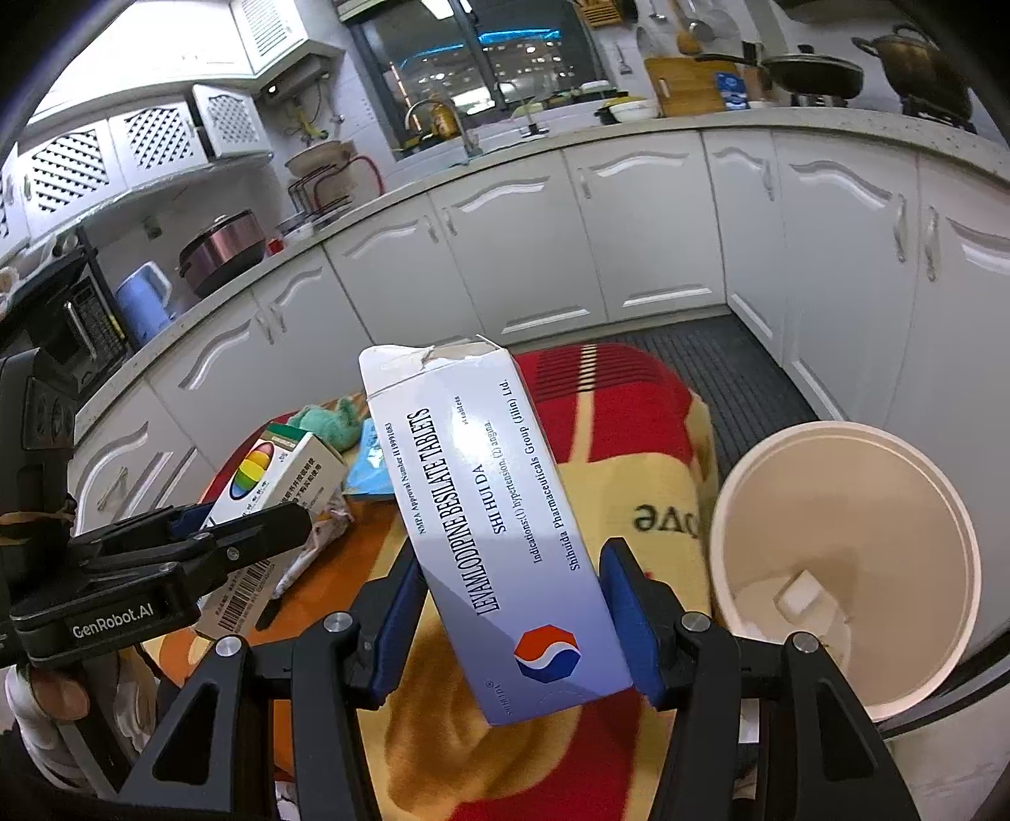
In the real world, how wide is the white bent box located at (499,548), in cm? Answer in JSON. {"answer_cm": 4.4}
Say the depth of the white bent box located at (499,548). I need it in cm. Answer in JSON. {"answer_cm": 10.2}
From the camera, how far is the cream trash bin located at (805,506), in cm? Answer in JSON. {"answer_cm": 31.5}
